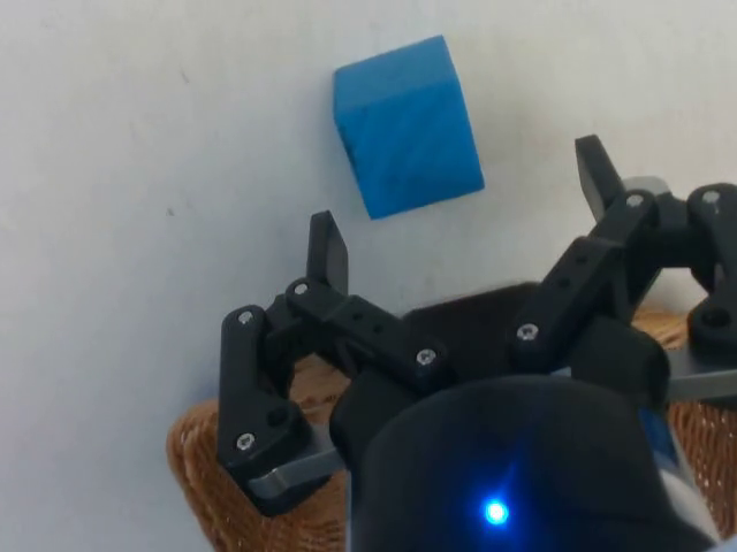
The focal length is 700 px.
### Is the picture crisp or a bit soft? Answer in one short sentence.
The picture is a bit soft, without much fine detail.

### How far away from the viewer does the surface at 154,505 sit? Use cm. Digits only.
47.3

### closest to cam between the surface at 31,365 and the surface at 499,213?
surface at 499,213

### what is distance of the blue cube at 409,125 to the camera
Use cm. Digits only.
26.1

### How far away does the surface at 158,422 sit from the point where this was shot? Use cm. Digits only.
42.8

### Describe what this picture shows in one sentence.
A black two-fingered robot gripper with a glowing light is held over a pale surface, with a blue cube in front of its open fingers and a brown woven basket partly hidden beneath it.

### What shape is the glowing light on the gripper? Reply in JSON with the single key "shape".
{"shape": "round"}

